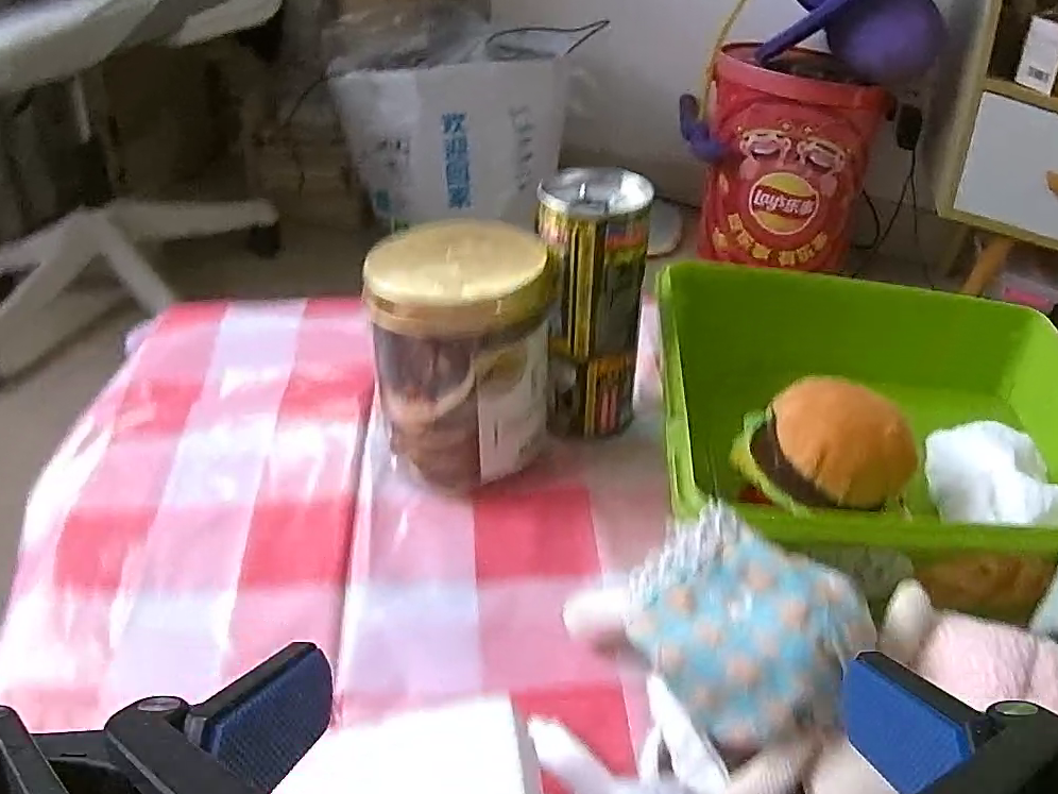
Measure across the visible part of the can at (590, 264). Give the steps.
Real size ≈ 13.7 cm
Opposite edges: (580, 437), (597, 168)
Apparent size = √((597 - 580)² + (437 - 168)²) = 270 px
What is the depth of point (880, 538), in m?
0.28
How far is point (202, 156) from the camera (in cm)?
151.4
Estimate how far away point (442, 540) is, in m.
0.36
